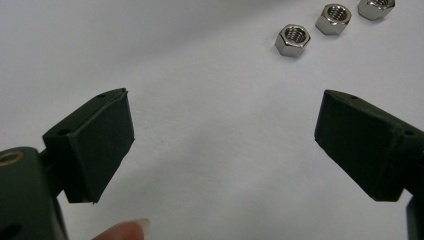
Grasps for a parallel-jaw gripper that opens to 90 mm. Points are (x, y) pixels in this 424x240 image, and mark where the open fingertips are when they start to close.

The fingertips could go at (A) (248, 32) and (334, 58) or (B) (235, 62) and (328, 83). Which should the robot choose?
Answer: A

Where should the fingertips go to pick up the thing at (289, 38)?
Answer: [[263, 33], [319, 55]]

